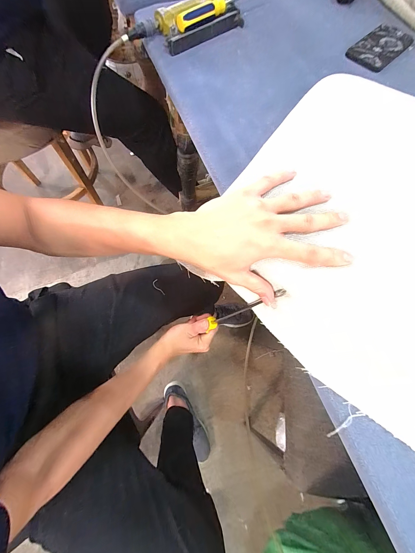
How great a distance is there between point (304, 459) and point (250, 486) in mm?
503

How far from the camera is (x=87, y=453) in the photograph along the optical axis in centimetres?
37.8

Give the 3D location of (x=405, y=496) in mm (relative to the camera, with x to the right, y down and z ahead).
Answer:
(191, 209, 261)

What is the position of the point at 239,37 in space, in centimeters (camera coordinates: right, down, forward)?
(6.6, -50.9, 44.3)

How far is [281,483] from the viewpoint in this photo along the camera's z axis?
89.2 cm

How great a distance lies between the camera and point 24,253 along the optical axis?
1018 mm

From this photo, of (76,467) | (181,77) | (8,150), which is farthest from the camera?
(8,150)

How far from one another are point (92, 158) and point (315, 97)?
996mm

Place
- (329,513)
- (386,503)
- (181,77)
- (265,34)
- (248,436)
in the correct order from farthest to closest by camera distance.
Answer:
(248,436) → (329,513) → (265,34) → (181,77) → (386,503)

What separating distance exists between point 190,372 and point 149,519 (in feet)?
1.826

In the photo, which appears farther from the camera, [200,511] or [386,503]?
[200,511]

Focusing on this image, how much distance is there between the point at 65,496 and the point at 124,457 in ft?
0.339

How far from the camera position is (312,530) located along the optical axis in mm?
477

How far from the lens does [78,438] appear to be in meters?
0.371

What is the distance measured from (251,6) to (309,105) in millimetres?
353

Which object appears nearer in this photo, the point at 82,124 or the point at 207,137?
the point at 207,137

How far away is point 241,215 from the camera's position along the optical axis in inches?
9.46

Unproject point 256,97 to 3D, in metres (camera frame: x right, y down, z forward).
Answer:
(0.090, -0.331, 0.398)

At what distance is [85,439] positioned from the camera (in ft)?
1.234

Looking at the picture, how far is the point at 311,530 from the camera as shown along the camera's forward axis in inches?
18.88

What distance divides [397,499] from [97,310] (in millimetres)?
474

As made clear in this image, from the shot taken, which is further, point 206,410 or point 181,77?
point 206,410

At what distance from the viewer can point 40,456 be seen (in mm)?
344
